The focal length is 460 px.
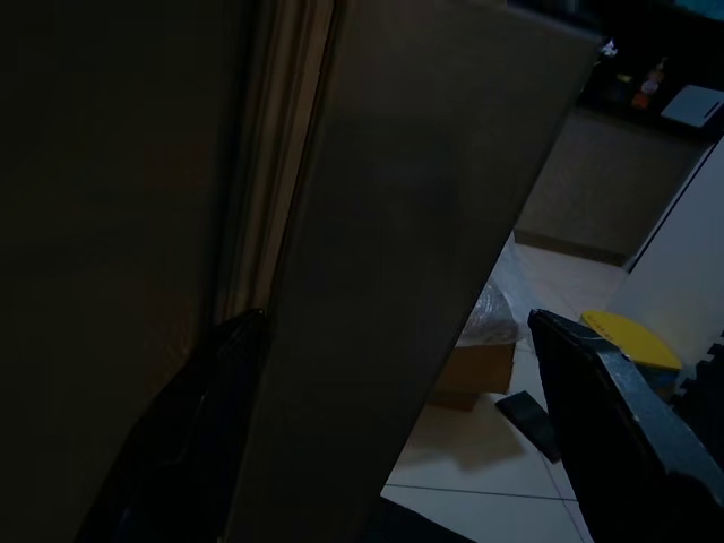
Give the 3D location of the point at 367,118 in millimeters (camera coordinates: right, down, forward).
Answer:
(0, -27, 84)

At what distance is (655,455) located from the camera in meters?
0.07

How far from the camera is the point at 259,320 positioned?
10.1 cm

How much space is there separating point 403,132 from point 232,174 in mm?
37

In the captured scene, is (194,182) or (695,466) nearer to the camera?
(695,466)

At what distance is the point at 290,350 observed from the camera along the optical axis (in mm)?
113

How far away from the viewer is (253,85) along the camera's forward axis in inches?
3.57

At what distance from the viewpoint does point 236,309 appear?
104mm

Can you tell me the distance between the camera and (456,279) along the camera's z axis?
0.363ft

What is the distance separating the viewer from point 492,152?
97 mm

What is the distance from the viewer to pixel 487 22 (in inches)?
3.41

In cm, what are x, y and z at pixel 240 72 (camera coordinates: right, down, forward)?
(-2.4, -3.8, 9.0)

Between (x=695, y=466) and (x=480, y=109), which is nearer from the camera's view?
(x=695, y=466)

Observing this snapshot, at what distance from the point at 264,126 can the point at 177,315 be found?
52 millimetres

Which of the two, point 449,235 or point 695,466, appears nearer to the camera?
point 695,466

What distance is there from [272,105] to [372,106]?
0.70 inches

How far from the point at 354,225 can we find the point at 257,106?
0.03 metres

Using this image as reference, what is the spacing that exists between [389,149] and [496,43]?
0.03 meters

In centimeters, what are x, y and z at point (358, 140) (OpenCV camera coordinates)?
(-0.2, -2.4, 8.5)

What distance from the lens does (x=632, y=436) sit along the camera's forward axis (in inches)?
2.75

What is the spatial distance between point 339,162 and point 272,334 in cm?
4.4
